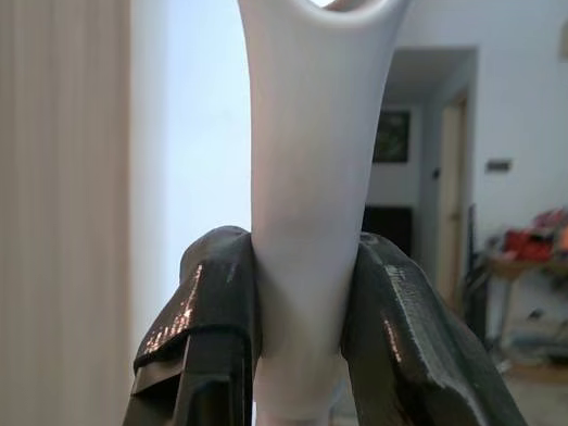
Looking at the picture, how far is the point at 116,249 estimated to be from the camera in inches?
36.76

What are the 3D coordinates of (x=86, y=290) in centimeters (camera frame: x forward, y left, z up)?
(82.9, 37.9, -14.9)

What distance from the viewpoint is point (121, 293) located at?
0.956 m

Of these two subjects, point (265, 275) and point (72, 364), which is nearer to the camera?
point (265, 275)

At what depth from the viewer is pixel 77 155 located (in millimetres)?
797

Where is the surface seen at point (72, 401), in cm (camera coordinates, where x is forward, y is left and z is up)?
(78.9, 38.9, -34.7)

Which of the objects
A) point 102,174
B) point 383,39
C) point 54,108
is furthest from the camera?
point 102,174

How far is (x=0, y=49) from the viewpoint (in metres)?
0.603

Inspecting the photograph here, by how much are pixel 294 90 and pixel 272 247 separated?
0.027 metres

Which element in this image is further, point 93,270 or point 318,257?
point 93,270

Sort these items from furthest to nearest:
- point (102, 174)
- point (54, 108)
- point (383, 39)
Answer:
point (102, 174)
point (54, 108)
point (383, 39)

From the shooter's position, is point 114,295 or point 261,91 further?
point 114,295

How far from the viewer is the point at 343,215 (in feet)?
0.251

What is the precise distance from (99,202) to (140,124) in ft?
0.626

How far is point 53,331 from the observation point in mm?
747

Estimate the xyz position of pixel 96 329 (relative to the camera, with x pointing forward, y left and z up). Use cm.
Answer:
(86.0, 37.3, -23.2)

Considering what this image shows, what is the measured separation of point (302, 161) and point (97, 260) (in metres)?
0.881

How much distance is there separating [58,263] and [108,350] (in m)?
0.247

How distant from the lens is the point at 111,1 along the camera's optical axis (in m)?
0.888

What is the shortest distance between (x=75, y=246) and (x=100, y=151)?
197mm

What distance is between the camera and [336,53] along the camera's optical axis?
6.5 cm

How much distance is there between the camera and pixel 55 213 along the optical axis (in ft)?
2.464
